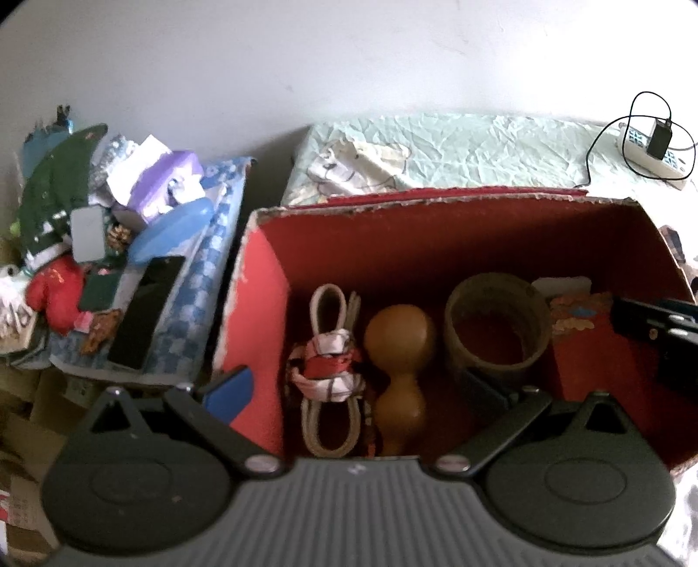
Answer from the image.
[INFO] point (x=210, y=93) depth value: 48 cm.
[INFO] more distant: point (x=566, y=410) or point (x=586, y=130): Point (x=586, y=130).
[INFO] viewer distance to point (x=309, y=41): 42 cm.
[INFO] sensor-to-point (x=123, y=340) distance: 32 cm.
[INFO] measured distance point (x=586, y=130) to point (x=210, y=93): 72 cm.
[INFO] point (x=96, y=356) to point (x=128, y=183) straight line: 27 cm.
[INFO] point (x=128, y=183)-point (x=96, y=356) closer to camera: Point (x=96, y=356).
